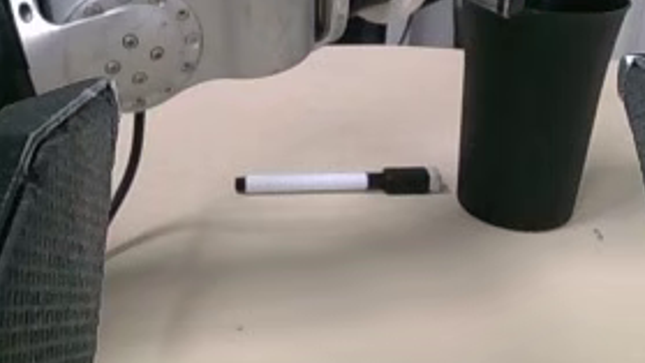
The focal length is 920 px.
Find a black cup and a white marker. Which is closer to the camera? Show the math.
Black cup: pixel (535, 63), depth ≈ 40.6 cm
White marker: pixel (396, 179), depth ≈ 47.4 cm
Depths: 40.6 < 47.4
Answer: black cup
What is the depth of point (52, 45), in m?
0.318
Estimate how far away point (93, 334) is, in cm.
8.7
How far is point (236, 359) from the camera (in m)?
0.337
